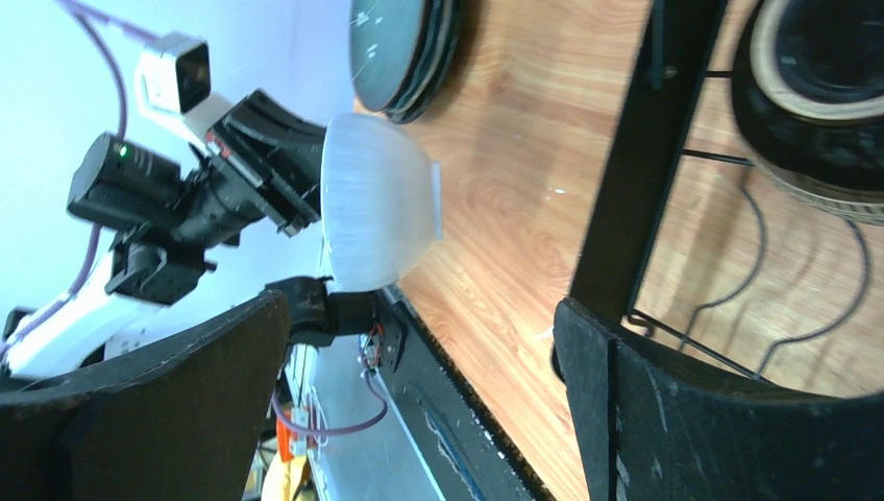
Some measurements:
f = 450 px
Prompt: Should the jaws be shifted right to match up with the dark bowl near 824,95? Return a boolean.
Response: true

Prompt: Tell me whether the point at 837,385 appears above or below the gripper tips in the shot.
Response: below

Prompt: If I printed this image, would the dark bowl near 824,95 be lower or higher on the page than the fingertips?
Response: higher

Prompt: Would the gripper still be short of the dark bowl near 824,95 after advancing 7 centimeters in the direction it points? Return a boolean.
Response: false

